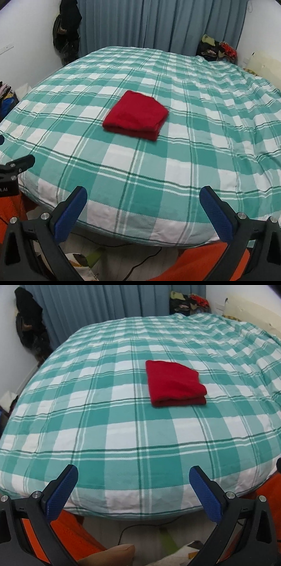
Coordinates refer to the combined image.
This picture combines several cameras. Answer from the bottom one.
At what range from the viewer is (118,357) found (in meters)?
0.569

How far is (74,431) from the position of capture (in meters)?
0.350

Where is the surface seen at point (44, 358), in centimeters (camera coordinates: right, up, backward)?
(-172.4, 124.3, -175.1)

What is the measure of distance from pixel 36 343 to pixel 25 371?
0.508 metres

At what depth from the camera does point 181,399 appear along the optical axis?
1.218 ft

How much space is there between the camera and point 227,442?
0.302m

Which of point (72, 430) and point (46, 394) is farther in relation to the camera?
point (46, 394)

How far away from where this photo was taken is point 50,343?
162.7 cm

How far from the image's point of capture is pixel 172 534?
527mm

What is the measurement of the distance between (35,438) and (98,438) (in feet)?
0.849

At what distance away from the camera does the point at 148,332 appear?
30.76 inches

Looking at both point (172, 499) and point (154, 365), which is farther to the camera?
point (154, 365)

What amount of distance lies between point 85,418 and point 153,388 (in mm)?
223

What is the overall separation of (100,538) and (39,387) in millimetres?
882

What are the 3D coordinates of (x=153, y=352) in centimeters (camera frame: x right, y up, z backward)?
(6.9, 36.0, -58.8)

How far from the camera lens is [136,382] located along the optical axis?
0.453 metres

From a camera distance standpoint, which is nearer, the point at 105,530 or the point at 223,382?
the point at 223,382
